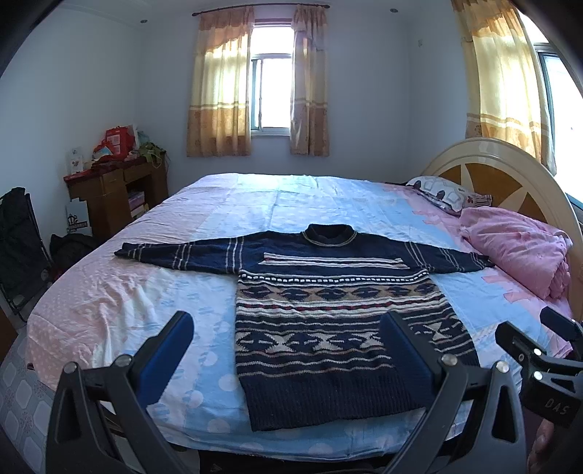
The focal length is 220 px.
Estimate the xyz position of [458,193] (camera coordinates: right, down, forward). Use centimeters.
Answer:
(102.7, -32.5, 97.8)

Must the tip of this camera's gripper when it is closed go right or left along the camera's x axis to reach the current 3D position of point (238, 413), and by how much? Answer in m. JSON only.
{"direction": "left", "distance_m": 0.059}

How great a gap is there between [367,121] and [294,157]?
930mm

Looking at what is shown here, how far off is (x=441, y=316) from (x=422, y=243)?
0.39 meters

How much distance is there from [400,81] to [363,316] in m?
2.79

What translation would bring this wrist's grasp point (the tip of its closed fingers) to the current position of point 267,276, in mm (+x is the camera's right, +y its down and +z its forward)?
(-36, 28, 369)

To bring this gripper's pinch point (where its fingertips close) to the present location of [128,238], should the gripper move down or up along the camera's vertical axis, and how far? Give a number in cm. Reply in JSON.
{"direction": "up", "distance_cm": 7.1}

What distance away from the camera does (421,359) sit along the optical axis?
67 mm

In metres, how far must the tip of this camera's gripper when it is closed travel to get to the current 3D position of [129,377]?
0.09

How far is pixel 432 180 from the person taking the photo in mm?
1212

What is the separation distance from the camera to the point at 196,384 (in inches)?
10.31

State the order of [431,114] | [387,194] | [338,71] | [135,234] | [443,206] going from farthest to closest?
[338,71], [431,114], [387,194], [443,206], [135,234]

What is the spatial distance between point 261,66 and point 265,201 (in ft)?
6.62

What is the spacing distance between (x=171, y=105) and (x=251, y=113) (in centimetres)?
98.5

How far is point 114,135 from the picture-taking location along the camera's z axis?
1594mm

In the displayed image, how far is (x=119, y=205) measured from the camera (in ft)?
5.10

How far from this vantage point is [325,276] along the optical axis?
50.9cm

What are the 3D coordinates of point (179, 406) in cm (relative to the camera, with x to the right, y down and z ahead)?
(-14.3, 21.6, 22.5)

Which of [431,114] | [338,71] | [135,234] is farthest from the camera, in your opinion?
[338,71]

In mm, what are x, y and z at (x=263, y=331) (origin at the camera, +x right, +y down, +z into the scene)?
(-35, 141, 359)

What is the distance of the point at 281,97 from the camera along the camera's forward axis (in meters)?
2.04

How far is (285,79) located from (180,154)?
147.2 centimetres

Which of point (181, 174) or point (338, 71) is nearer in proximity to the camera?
point (338, 71)

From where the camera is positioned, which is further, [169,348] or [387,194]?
[387,194]

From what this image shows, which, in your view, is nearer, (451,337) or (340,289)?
(451,337)

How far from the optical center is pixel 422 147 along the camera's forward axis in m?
1.76

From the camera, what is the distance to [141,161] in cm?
180.8
